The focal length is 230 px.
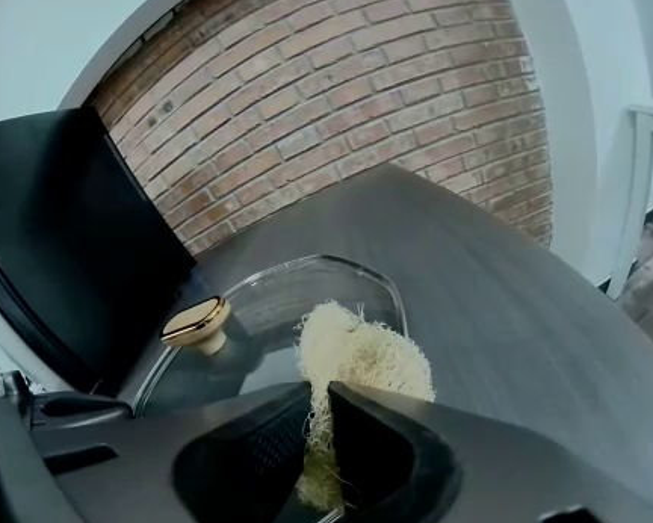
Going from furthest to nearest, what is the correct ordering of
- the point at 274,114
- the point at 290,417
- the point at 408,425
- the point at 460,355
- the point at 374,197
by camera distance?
1. the point at 274,114
2. the point at 374,197
3. the point at 460,355
4. the point at 290,417
5. the point at 408,425

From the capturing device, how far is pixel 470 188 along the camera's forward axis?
2.100 ft

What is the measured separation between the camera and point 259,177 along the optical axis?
62.9 centimetres

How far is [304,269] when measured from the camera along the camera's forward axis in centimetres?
28.2

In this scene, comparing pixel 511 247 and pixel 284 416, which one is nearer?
pixel 284 416

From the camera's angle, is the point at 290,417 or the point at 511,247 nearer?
the point at 290,417

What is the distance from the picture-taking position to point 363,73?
1.622ft

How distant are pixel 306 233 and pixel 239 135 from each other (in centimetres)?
40.1

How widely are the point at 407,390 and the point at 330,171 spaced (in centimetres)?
61.5

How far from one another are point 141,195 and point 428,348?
59.3cm

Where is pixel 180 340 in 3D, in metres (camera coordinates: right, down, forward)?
(-0.111, 0.060, 0.150)

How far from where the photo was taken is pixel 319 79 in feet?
1.65

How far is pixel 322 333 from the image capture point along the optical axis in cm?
11.4

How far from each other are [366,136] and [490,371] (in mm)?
624

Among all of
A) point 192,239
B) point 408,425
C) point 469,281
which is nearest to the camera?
point 408,425

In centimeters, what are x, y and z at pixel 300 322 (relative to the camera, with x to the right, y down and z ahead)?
(-2.5, 5.8, 20.9)

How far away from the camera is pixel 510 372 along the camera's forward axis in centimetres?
9.3

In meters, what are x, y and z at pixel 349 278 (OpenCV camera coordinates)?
(0.023, 0.017, 0.226)

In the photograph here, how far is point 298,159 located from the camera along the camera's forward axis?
1.992 feet

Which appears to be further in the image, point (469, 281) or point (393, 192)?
point (393, 192)

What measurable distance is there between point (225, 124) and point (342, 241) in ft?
1.72

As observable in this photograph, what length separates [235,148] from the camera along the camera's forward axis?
58.6cm

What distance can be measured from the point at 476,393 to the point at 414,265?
125 millimetres
